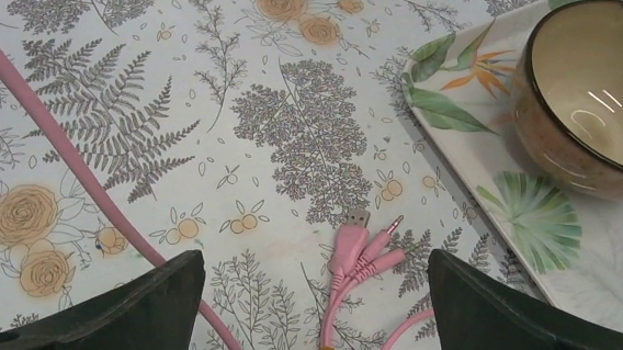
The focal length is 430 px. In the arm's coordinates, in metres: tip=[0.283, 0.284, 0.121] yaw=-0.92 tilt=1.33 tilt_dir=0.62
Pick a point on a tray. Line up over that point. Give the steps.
Tray: pixel (595, 255)
Where the gripper would land: (300, 321)
Gap right in the image ≈ 0.183 m
Gap up in the image ≈ 0.040 m
Image right, in the arm's axes = (cos(yaw), sin(yaw)) = (cos(-0.92), sin(-0.92)) = (0.606, -0.796)
Image up, in the arm's axes = (-sin(yaw), cos(yaw)) = (0.796, 0.606)
Move = gap right · image right + gap up · image up = 0.183 · (0.606, -0.796) + 0.040 · (0.796, 0.606) = (0.143, -0.121) m
Target = tip + move = (0.283, 0.284) + (0.143, -0.121) = (0.426, 0.163) m
Distance to move = √(0.143² + (-0.121)²) = 0.187 m
Lined up to begin with (within 0.02 m)? 0.187 ≥ 0.02, so no
